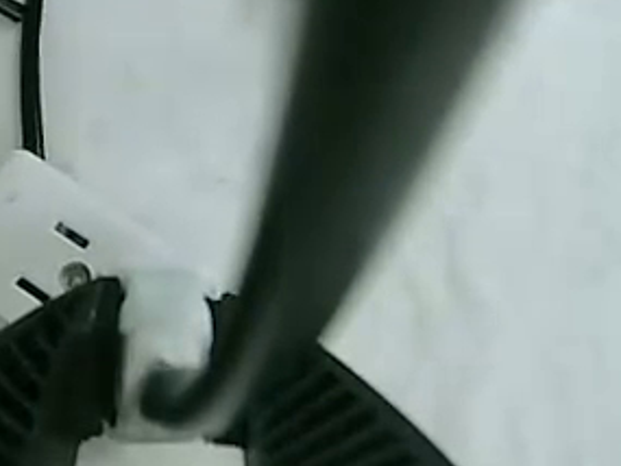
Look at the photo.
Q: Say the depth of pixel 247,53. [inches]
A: It's roughly 8.0 in from the lens.
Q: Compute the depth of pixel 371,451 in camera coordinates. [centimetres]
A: Its depth is about 10.1 cm.
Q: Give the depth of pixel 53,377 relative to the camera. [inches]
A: The depth is 4.3 in.
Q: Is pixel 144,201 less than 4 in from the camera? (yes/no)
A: no
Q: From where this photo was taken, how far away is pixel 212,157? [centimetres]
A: Roughly 19.7 cm from the viewpoint.
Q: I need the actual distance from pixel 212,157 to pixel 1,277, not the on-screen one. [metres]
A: I'd say 0.051 m.
